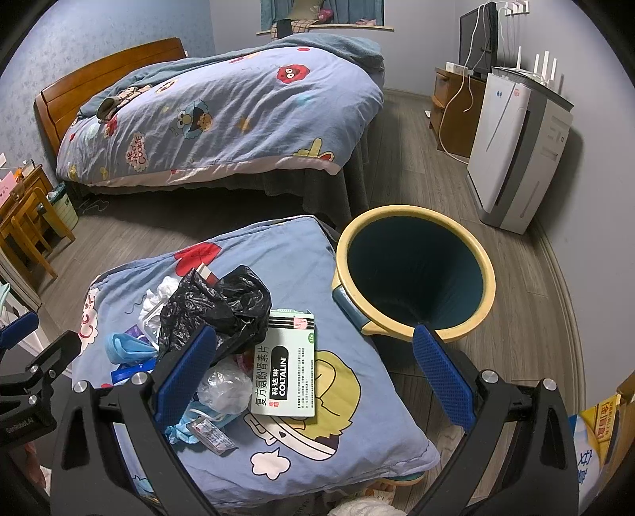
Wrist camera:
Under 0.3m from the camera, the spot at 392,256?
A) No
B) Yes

A) No

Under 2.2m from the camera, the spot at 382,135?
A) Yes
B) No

A) Yes

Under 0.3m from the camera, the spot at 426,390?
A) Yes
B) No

B) No

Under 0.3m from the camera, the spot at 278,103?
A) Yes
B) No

B) No

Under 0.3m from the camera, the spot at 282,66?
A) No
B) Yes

A) No

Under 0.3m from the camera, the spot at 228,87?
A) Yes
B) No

B) No

